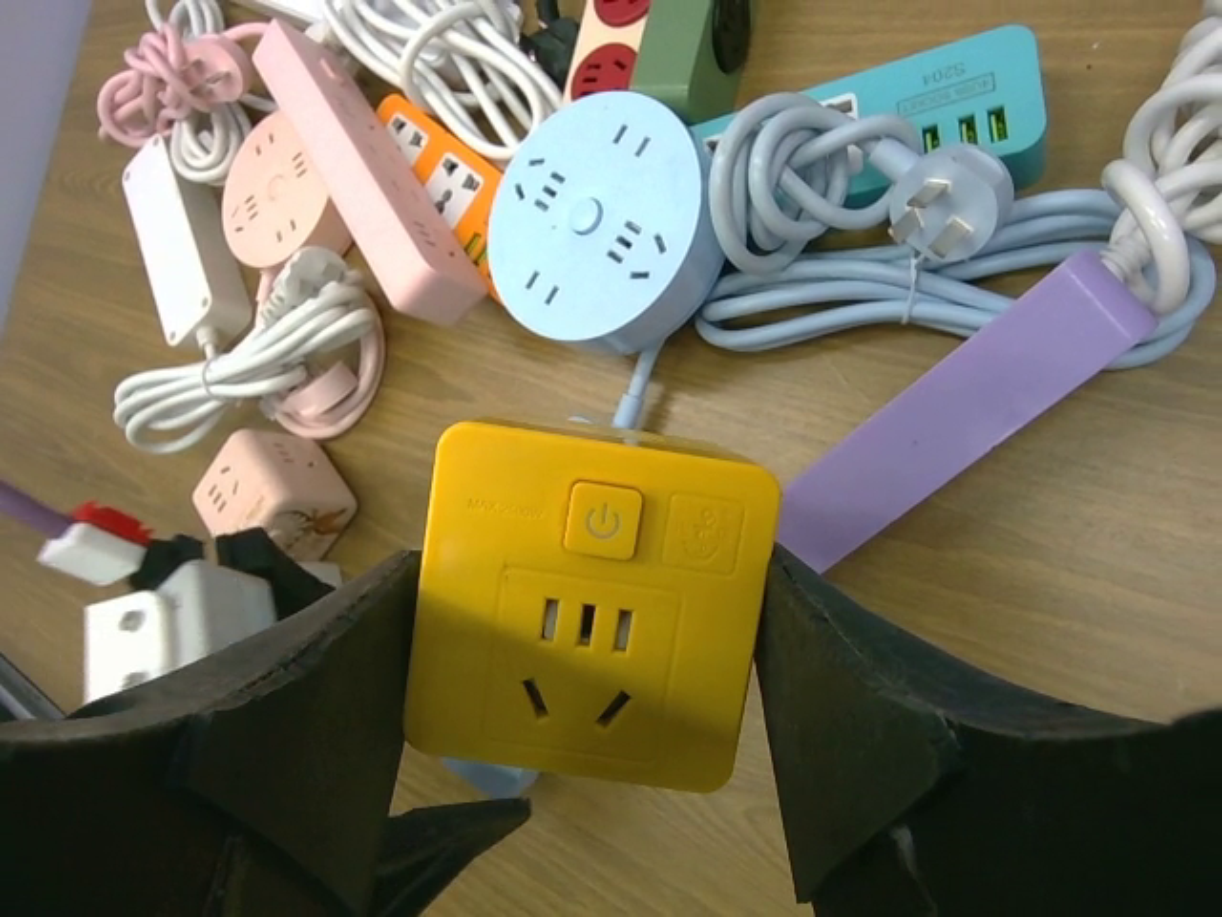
closest between the yellow cube socket near (596, 602) and the white three-pin plug near (940, 201) ... the yellow cube socket
width across the yellow cube socket near (596, 602) ... 5.7 cm
sensor-to-teal strip near (936, 106) distance ... 27.0 cm
